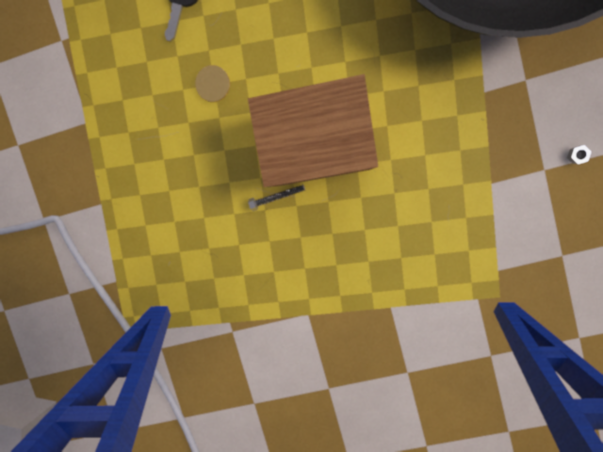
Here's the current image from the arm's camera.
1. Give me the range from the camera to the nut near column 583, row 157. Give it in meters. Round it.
0.22 m
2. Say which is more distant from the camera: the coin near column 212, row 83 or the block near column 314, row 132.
The coin
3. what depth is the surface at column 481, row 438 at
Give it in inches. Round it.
10 in
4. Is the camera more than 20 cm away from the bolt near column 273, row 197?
Yes
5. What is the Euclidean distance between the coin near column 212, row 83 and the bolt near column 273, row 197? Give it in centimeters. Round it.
9 cm
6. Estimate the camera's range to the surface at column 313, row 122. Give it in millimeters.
185 mm
